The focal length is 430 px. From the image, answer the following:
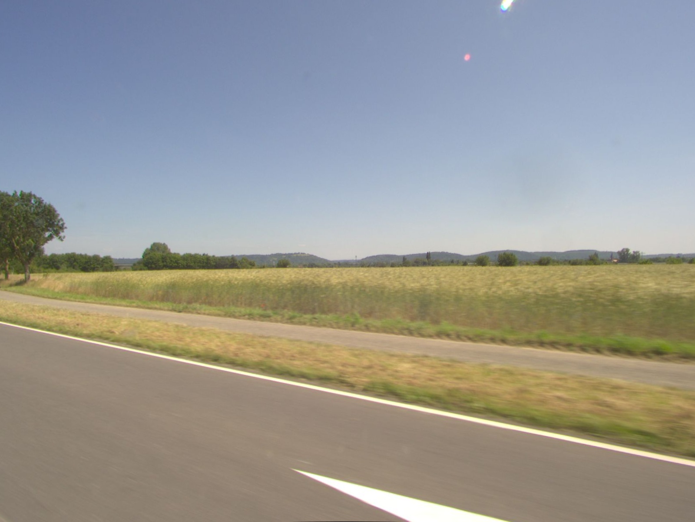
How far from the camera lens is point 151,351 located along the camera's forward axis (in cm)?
840

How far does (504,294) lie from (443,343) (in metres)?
3.44

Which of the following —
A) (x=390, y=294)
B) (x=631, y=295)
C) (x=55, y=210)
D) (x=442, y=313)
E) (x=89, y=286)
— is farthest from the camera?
(x=55, y=210)

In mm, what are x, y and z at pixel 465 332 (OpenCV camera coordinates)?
(2945, 1707, 10629)

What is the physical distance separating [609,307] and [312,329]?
25.4 feet

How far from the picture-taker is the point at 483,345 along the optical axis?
32.0 feet

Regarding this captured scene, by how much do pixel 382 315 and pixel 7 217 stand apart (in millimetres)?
42986

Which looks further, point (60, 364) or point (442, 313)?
point (442, 313)

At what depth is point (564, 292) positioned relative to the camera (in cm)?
1198

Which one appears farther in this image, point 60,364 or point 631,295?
point 631,295

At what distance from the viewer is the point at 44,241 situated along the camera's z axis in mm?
42341

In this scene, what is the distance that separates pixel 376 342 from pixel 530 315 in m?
4.41

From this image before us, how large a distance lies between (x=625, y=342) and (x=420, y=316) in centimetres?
583

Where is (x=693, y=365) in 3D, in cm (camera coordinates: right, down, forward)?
(627, 181, 773)

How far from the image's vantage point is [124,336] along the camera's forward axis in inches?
393

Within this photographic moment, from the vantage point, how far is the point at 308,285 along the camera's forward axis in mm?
15524

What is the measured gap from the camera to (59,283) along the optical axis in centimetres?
3588

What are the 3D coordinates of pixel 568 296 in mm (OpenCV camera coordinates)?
(5586, 861, 10800)

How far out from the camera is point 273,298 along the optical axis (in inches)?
656

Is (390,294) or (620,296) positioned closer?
(620,296)

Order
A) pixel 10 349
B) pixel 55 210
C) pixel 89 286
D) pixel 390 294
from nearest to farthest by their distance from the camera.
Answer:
pixel 10 349, pixel 390 294, pixel 89 286, pixel 55 210

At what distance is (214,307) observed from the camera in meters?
17.1

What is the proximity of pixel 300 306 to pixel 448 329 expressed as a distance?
6626mm
